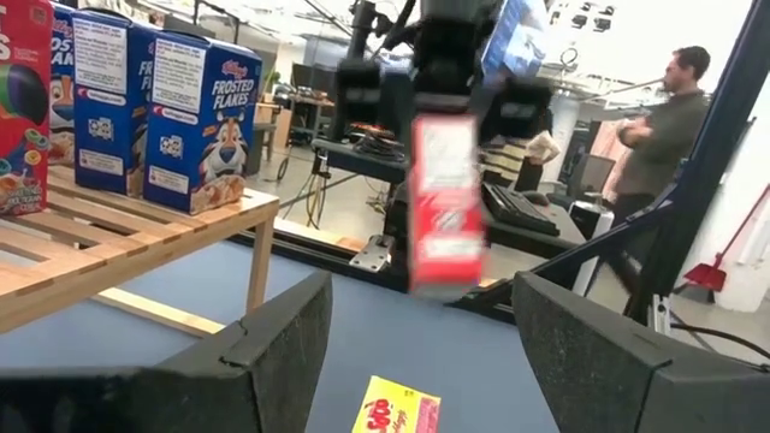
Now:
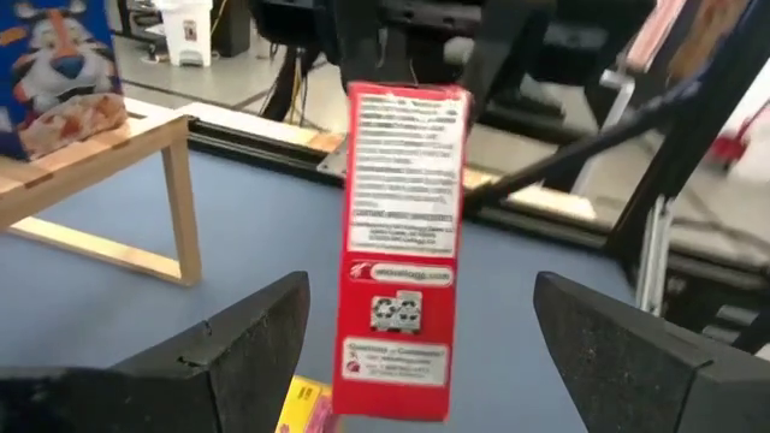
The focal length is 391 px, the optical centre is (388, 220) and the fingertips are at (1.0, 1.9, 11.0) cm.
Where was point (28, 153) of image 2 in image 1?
[191, 209]
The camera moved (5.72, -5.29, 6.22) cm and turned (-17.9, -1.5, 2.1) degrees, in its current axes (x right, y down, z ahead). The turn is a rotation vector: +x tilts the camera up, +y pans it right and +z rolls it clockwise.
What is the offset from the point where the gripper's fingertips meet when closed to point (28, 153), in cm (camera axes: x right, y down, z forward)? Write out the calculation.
Match in image 1: (191, 209)
Lens distortion: small
Corrected for the turn = (191, 209) rotated by (17.9, 1.5, -2.1) degrees = (190, 90)
Shift in x = 190 - 28 = 162 px
Pixels from centre = 190 - 388 = -198 px
Depth = (focal length · move right - pixels from centre · move ahead) / shift = (391 · 5.72 - (-198) · 6.22) / 162 = (2236.52 - (-1231.56)) / 162 = 3468.08 / 162 = 21.4 cm
Right of the camera ≈ -20.0 cm
Down from the camera ≈ -3.7 cm
Offset = (right, down, depth) - fingertips = (-20.0, -3.7, 21.4) - (1.0, 1.9, 11.0) = (-21.0, -5.6, 10.4) cm
If I closed now, would that point be between the fingertips? no
